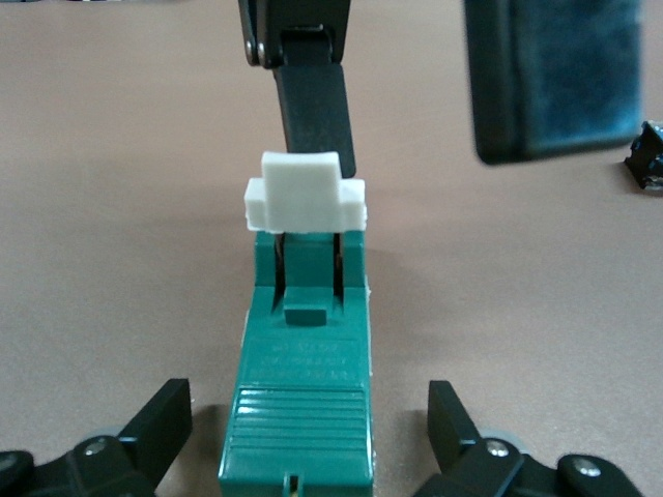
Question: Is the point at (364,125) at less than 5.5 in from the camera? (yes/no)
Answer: no

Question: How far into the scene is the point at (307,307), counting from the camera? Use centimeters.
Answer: about 13.8 cm

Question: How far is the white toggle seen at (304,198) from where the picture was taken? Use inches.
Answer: about 5.1 in

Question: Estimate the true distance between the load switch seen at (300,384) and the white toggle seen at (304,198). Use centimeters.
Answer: about 5.9 cm

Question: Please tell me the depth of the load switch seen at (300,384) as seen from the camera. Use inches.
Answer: about 4.9 in

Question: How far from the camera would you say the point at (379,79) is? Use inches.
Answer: about 14.2 in

